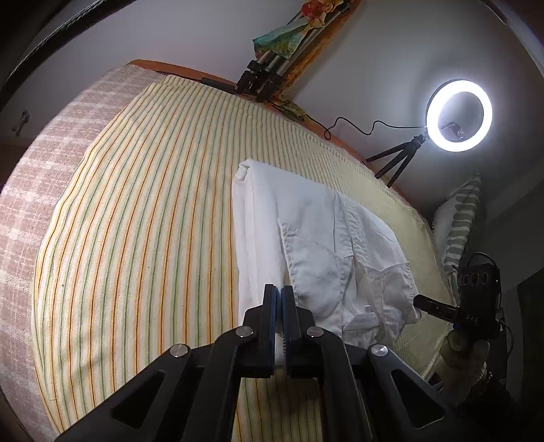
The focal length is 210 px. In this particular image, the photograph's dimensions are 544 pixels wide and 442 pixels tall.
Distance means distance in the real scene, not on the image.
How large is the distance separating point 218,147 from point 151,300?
0.188 meters

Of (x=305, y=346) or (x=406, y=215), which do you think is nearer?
(x=305, y=346)

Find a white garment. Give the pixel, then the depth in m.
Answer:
[316, 238], 0.172 m

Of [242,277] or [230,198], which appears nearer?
[242,277]

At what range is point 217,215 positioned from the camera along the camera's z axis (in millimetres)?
189

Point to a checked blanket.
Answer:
(51,153)

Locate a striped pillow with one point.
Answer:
(459, 221)

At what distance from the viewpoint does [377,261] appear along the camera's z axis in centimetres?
19.9

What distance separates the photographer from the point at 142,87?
0.214m

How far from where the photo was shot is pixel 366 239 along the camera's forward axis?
0.210m

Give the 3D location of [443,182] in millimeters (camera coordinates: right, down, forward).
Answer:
(769, -226, 686)

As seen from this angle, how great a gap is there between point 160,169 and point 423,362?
1.768 feet

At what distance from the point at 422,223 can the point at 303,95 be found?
2.091 feet

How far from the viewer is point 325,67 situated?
13.83 inches

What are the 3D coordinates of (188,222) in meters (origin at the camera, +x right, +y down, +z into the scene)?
(-0.074, -0.009, 0.169)

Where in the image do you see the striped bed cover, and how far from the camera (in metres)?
(153,221), 0.150 metres

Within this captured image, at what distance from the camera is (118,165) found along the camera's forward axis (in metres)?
0.149

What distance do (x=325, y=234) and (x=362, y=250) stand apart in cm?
4.9

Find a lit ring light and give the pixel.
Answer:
[459,116]

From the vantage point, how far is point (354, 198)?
369 millimetres

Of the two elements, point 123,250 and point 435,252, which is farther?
point 435,252

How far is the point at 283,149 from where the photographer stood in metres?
0.309
